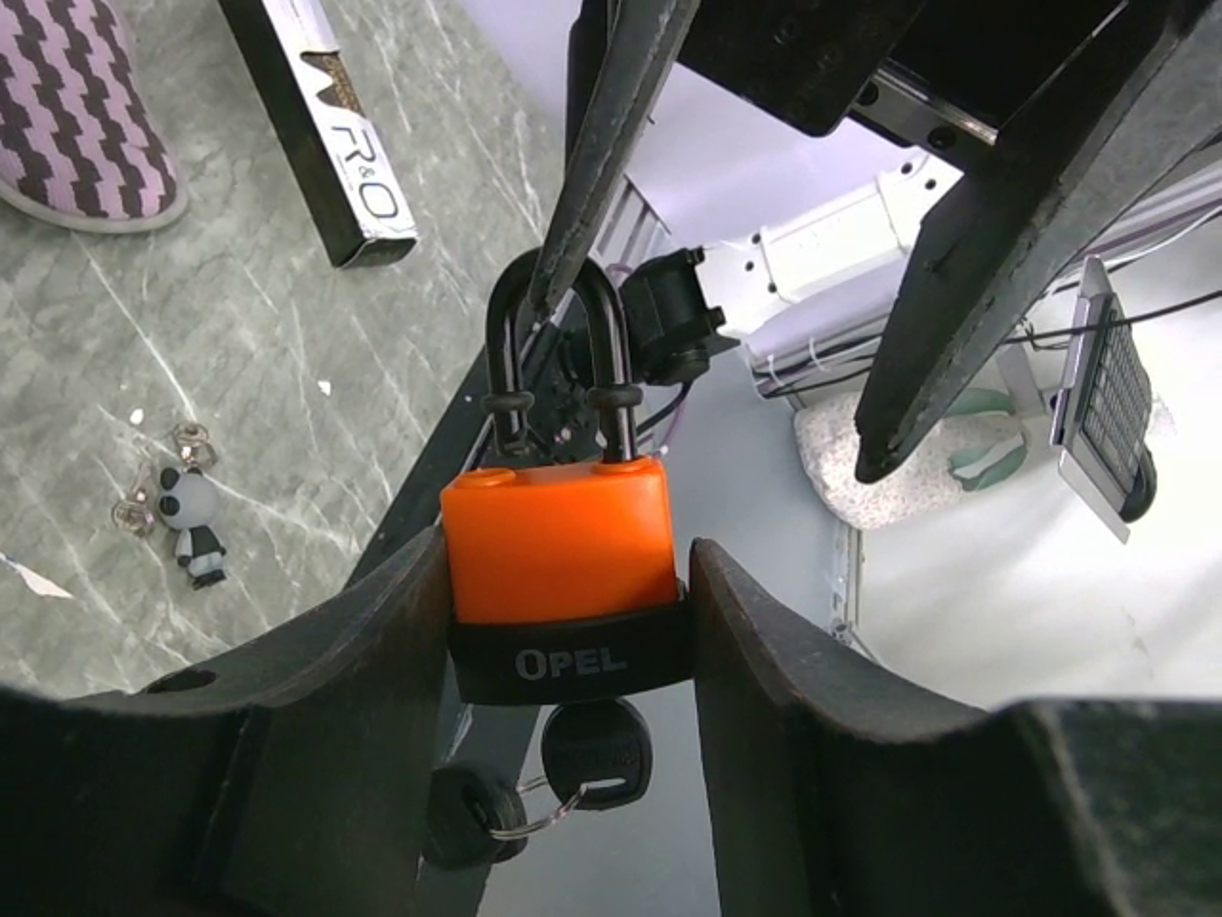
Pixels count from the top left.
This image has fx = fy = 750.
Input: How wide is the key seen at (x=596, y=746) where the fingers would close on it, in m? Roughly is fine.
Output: 0.02 m wide.
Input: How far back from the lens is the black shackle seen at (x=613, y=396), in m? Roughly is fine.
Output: Looks like 0.13 m.
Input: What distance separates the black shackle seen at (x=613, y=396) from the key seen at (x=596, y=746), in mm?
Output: Straight line: 67 mm.
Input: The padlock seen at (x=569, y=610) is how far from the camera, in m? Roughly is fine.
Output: It's 0.13 m away.
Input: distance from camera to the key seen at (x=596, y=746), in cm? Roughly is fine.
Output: Looks like 14 cm.
